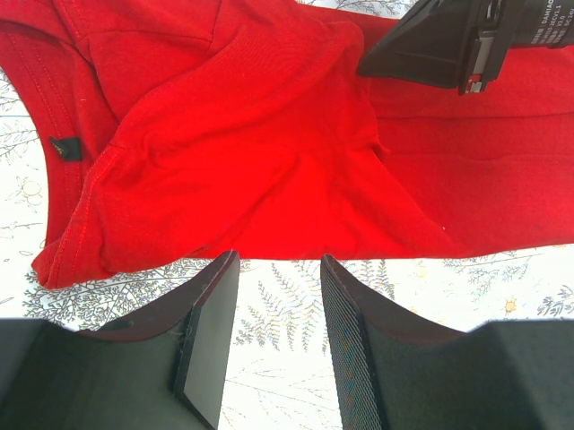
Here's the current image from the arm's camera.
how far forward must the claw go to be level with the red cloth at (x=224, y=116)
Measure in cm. 13.7
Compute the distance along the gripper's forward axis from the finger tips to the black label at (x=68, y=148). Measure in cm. 10.1
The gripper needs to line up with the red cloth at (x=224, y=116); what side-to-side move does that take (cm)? left: 4.0
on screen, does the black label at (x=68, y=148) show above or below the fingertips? above
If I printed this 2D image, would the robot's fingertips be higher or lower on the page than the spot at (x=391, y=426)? higher
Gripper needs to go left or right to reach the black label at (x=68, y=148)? left
